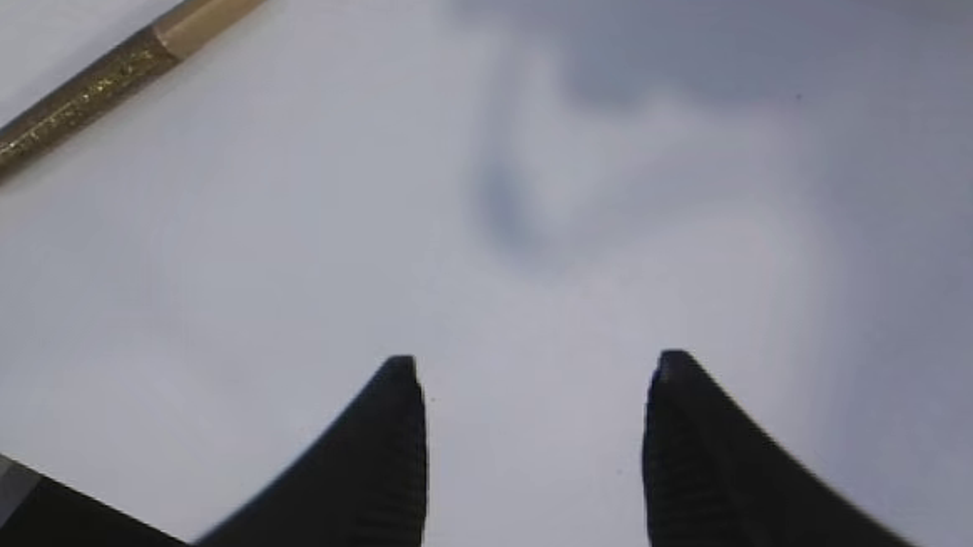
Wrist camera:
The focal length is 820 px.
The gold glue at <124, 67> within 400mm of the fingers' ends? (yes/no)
Yes.
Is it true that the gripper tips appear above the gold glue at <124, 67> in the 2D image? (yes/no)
No.
